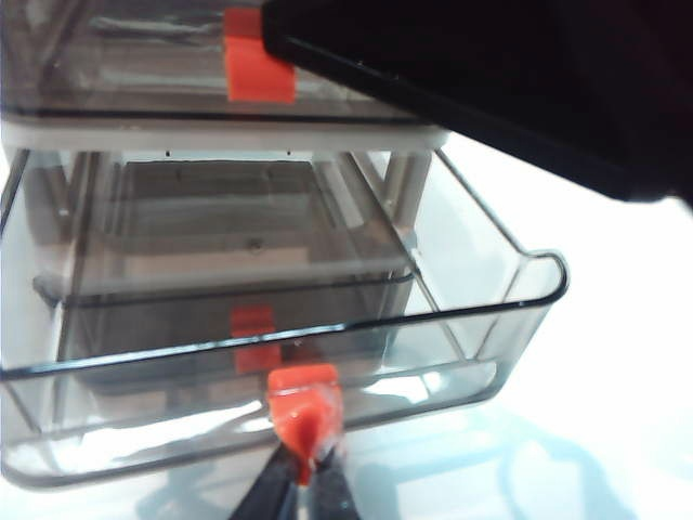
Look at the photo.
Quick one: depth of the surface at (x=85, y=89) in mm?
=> I'd estimate 126 millimeters.
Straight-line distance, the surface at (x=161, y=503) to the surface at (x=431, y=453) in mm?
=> Just about 95 millimeters.
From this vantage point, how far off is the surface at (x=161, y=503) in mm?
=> I'd estimate 160 millimeters.
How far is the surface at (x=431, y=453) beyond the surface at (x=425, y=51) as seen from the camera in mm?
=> Around 81 millimeters, I think.
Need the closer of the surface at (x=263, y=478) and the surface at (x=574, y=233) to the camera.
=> the surface at (x=263, y=478)
